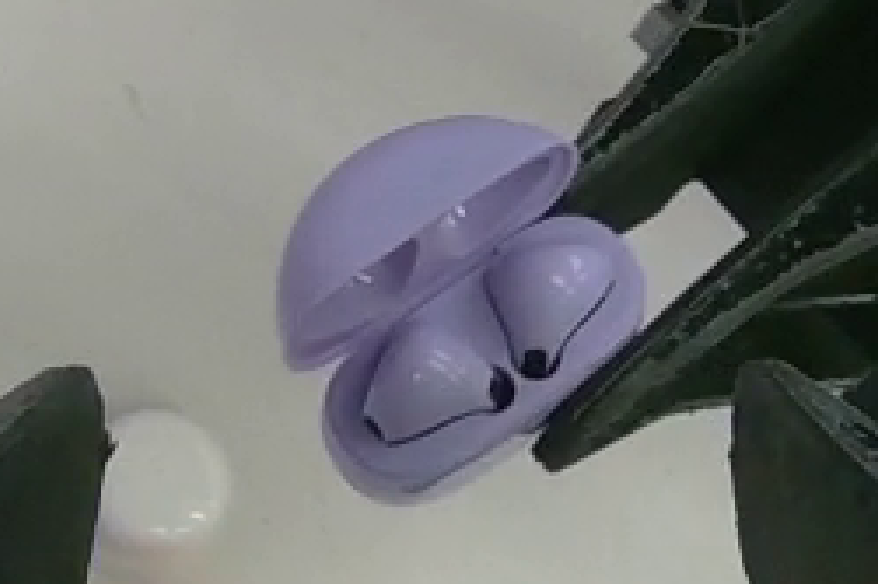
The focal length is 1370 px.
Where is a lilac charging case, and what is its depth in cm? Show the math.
Pixel: (397, 243)
Endpoints: (368, 149), (525, 434)
Span in the image = √((525 - 368)² + (434 - 149)²) = 325 px
True span ≈ 4.2 cm
Distance from the camera = focal length × true span / span in the image = 1370 × 4.2 / 325 = 17.7 cm
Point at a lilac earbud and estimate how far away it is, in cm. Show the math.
Pixel: (543, 288)
Endpoints: (509, 339), (576, 245)
Span in the image = √((576 - 509)² + (339 - 245)²) = 115 px
True span ≈ 1.6 cm
Distance from the camera = focal length × true span / span in the image = 1370 × 1.6 / 115 = 19.1 cm
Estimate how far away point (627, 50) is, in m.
0.63
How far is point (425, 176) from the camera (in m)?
0.17
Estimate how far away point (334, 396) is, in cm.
17.9
